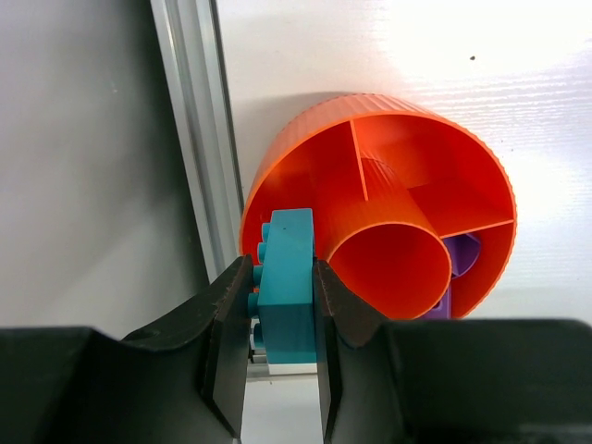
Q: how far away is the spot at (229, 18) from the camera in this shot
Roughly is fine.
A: ~9 in
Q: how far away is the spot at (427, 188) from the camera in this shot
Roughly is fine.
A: ~9 in
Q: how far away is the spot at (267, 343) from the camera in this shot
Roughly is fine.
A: ~5 in
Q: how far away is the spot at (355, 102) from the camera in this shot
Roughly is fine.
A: ~8 in
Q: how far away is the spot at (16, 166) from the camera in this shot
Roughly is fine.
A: ~7 in
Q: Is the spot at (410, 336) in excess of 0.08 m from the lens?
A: No
